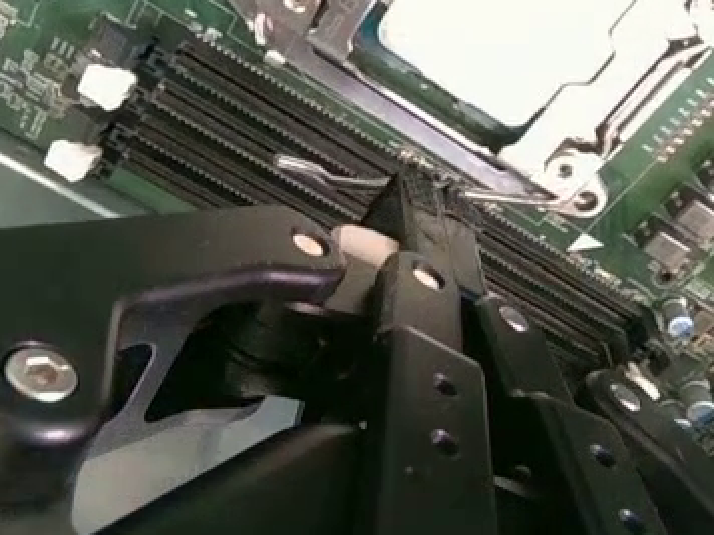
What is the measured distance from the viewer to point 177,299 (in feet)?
0.30

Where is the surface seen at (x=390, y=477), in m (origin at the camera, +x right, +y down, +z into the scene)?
(0.003, 0.019, 0.074)

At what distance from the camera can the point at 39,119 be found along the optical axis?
0.19 m

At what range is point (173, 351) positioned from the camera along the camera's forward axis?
0.10 m

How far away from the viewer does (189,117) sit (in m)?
0.18

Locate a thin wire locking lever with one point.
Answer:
(301,165)

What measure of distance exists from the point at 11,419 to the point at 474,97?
12.4cm

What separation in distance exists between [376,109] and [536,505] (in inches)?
4.29

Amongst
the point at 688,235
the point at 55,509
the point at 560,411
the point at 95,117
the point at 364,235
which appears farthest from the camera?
the point at 688,235

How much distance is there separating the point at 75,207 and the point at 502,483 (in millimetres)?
133

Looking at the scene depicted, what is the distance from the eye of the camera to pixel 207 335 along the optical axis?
10.7 cm

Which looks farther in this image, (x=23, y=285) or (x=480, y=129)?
(x=480, y=129)

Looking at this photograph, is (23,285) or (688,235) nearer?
(23,285)

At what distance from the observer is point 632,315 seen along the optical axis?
0.667 ft

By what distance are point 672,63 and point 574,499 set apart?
0.366 feet

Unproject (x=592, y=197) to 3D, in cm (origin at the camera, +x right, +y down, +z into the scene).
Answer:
(5.6, -1.7, 18.9)

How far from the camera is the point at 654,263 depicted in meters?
0.20

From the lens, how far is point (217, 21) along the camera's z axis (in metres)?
0.17
